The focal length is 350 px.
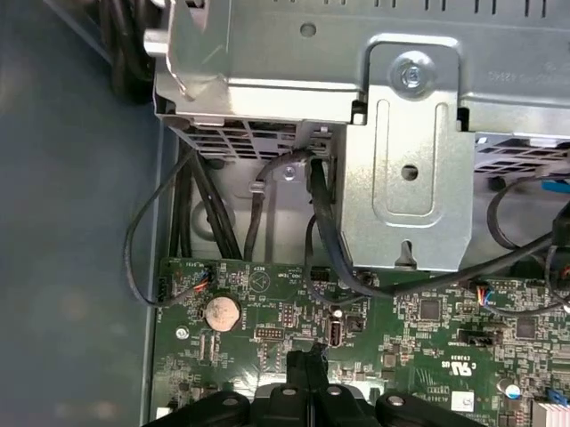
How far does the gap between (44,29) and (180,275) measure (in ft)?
0.459

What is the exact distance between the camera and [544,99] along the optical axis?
131mm

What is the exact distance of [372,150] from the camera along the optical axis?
0.427 ft

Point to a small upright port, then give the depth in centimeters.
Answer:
[336, 333], 19.8 centimeters

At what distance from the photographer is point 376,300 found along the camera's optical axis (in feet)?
0.689

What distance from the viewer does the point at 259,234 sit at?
0.742ft

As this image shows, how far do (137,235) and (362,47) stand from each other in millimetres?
137

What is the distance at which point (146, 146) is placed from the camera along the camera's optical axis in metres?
0.186

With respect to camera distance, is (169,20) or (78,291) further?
(78,291)

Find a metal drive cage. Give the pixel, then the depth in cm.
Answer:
[410,150], 13.0 cm

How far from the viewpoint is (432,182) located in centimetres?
12.9

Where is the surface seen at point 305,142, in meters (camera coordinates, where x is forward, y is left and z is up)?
(0.166, -0.010, 0.036)

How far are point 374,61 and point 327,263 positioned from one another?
0.397 feet

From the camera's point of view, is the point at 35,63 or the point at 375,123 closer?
the point at 35,63

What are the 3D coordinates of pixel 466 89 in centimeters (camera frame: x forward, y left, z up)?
(13.2, -6.9, 4.9)

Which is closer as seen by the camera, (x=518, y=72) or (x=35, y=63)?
(x=35, y=63)

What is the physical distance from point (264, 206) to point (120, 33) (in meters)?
0.130

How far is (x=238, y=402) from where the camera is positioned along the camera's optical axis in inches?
3.56

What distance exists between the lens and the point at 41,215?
106mm

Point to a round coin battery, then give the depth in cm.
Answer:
(222, 311), 20.4 cm
